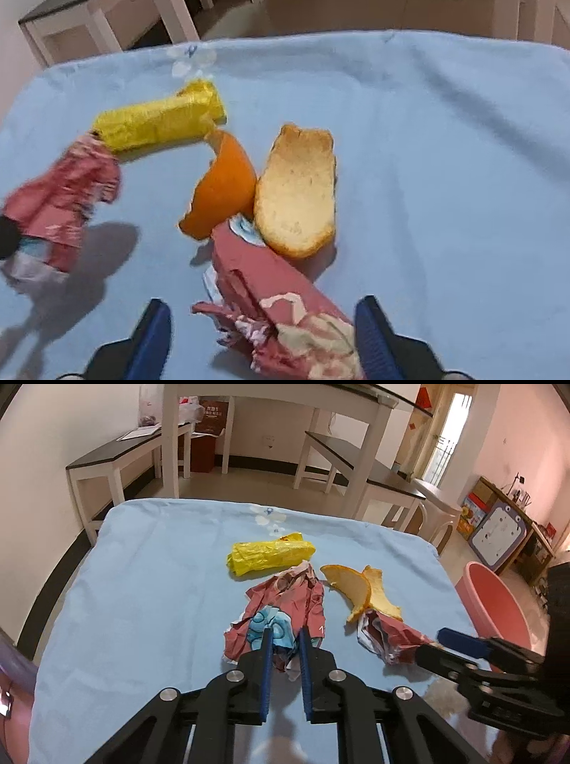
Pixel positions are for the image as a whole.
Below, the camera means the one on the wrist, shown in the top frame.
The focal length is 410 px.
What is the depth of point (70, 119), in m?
0.313
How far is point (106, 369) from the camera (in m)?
0.081
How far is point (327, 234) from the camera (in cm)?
16.9
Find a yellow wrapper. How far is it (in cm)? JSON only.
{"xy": [159, 119], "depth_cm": 24.7}
